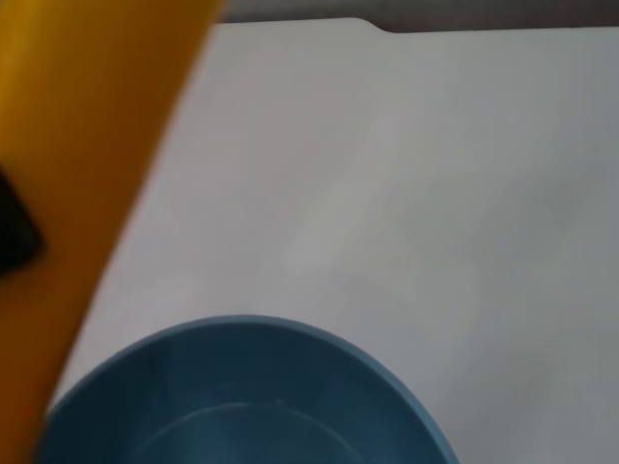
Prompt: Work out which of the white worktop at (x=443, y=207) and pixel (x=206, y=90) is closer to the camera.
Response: white worktop at (x=443, y=207)

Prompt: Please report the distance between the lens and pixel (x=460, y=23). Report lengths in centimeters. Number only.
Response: 54.2

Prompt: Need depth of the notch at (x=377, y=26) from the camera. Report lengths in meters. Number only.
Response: 0.586

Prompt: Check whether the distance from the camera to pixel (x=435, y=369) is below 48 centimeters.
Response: Yes.

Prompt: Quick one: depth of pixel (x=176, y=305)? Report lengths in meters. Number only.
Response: 0.440

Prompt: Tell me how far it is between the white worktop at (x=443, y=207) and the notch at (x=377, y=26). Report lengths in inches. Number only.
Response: 10.3

